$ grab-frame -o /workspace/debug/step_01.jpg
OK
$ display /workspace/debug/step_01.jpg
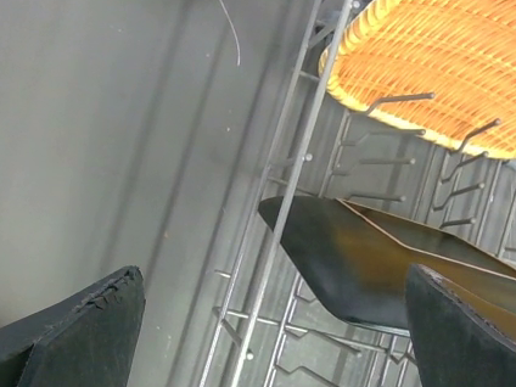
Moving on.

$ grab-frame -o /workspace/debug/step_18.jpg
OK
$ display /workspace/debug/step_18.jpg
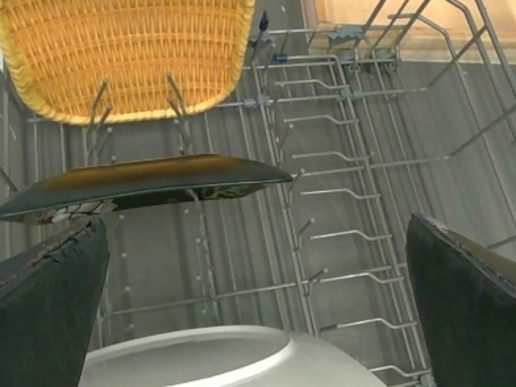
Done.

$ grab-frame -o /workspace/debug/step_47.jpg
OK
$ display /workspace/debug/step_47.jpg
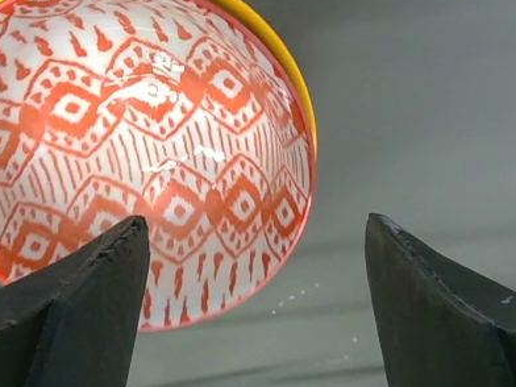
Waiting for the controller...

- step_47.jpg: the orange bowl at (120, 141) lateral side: left
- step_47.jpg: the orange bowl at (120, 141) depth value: 19.9 centimetres
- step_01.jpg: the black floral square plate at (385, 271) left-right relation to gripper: right
